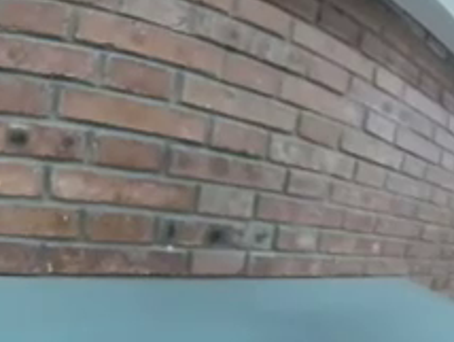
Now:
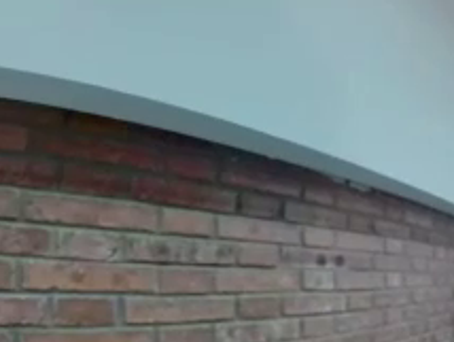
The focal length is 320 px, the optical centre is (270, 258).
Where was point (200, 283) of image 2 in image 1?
[266, 83]
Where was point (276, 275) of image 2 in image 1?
[342, 103]
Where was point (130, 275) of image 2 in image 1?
[195, 51]
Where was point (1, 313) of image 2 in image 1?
[45, 61]
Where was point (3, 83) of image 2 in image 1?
out of view
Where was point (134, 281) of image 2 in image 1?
[198, 59]
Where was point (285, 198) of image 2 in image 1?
[365, 29]
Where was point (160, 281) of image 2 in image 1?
[224, 67]
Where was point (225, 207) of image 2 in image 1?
[305, 13]
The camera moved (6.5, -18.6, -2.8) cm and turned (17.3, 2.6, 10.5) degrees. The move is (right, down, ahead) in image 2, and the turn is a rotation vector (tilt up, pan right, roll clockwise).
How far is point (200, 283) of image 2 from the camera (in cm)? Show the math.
In image 1: (266, 83)
Lens distortion: too large to triangulate
Depth ≈ 63.8 cm
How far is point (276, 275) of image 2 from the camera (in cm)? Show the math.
In image 1: (342, 103)
Lens distortion: too large to triangulate
Depth ≈ 75.4 cm
